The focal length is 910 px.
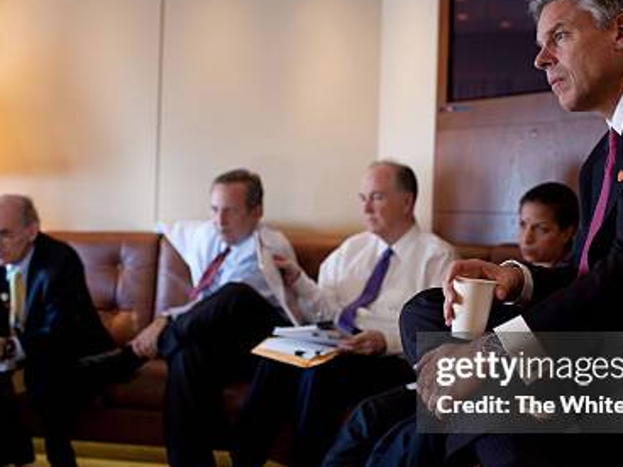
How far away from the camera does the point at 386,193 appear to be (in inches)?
129

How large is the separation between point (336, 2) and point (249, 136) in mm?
751

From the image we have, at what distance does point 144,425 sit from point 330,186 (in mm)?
1539

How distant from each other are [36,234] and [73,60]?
4.54ft

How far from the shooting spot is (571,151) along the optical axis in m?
3.52

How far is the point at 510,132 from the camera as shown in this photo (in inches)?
148

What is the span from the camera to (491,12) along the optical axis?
383 centimetres

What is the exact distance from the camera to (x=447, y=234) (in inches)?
156

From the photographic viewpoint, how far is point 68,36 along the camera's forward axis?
456 cm

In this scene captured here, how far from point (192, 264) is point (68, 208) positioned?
1.10m

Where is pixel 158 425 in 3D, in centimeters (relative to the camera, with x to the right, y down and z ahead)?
(-56, 71, 333)

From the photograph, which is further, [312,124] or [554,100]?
[312,124]

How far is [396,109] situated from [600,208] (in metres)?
2.55

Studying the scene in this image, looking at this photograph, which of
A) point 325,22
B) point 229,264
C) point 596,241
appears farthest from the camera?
point 325,22

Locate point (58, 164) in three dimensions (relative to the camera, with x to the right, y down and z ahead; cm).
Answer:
(-125, -34, 455)

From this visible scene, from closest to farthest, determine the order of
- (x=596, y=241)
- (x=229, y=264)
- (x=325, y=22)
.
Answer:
1. (x=596, y=241)
2. (x=229, y=264)
3. (x=325, y=22)

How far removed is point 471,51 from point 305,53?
86cm

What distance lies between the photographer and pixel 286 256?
3.46 m

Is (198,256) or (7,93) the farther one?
(7,93)

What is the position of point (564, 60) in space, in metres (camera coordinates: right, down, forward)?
(0.49, -0.33, 1.76)

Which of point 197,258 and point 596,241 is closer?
point 596,241

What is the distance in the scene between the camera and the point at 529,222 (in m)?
2.86

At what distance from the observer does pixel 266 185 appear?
4398 mm
